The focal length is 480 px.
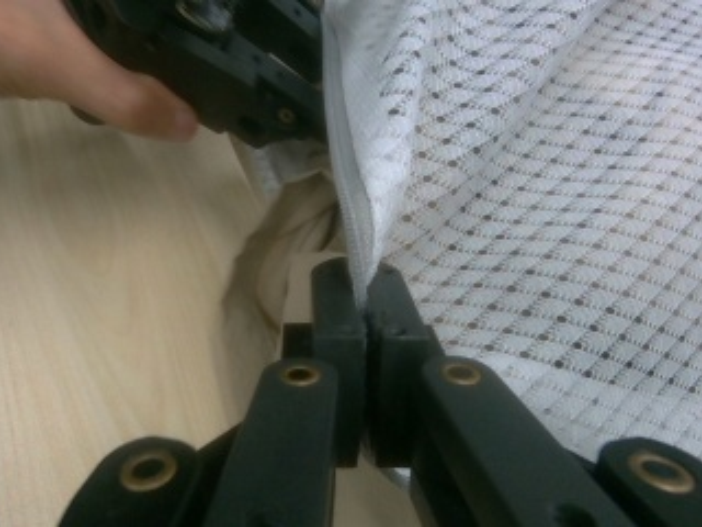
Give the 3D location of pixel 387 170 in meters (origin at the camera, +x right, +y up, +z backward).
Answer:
(0.007, 0.018, -0.094)

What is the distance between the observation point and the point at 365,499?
7.31 inches

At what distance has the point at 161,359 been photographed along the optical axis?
194 millimetres

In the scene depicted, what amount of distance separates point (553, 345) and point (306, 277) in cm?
7.6

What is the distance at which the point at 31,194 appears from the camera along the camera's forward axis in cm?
21.3

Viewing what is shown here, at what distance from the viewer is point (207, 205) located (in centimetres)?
22.5

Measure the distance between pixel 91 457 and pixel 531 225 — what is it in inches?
7.05

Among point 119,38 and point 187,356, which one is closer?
point 119,38

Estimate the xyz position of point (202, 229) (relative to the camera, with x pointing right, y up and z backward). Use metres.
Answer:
(-0.070, 0.016, -0.219)

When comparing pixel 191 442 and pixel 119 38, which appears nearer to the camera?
pixel 119 38

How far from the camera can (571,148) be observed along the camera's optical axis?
0.16 m

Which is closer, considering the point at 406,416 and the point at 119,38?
the point at 406,416

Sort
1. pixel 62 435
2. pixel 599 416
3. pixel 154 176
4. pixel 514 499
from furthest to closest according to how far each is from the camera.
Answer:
pixel 154 176
pixel 62 435
pixel 599 416
pixel 514 499

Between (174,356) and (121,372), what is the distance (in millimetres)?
22

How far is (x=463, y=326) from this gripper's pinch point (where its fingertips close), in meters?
0.04

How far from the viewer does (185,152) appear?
234 mm

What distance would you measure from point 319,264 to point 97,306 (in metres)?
0.13

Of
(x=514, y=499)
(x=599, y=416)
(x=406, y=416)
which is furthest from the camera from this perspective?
(x=599, y=416)

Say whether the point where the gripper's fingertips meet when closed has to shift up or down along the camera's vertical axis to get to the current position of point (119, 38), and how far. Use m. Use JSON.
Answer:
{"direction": "up", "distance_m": 0.079}

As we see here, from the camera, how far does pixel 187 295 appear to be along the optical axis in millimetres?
206

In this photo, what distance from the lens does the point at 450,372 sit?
0.241ft

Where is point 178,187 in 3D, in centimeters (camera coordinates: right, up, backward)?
(-8.4, 3.7, -22.6)

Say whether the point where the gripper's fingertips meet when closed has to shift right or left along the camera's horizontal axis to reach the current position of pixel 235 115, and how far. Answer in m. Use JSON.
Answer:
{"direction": "left", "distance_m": 0.040}

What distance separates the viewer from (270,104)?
0.17 metres

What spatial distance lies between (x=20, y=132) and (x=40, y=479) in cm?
16.6

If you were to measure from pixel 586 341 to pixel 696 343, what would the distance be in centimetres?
3.4

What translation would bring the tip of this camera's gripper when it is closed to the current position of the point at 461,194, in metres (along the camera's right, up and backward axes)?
(0.035, 0.027, -0.036)
